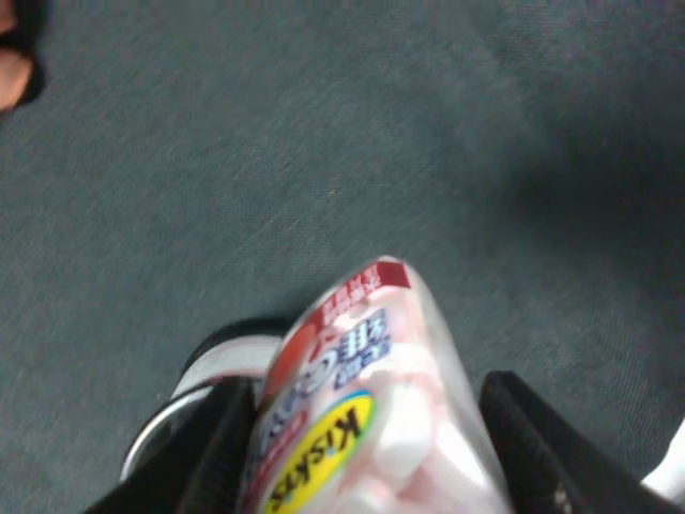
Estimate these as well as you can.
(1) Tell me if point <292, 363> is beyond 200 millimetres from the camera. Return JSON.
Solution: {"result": false}
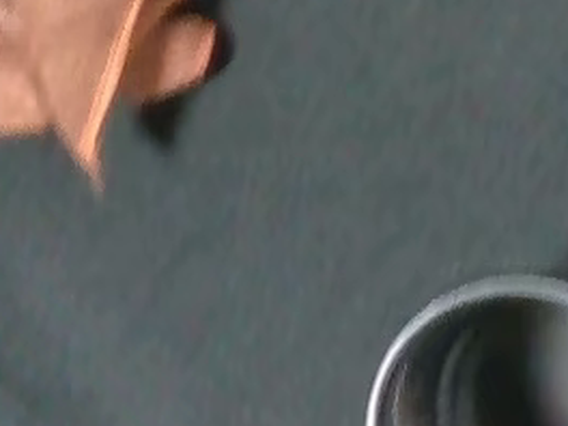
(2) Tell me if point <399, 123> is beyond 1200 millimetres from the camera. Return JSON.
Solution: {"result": false}
